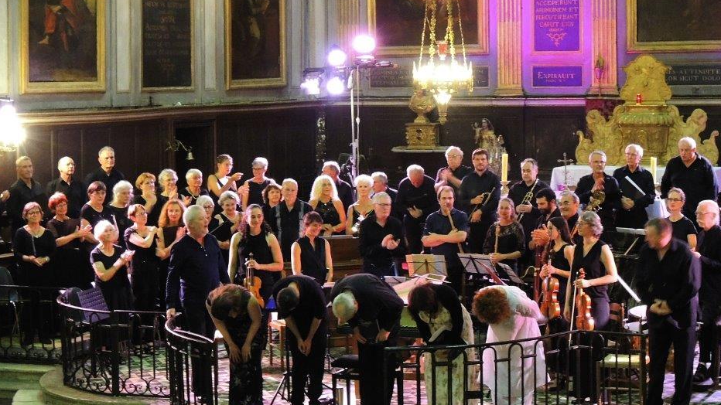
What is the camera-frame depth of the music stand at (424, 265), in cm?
1135.2
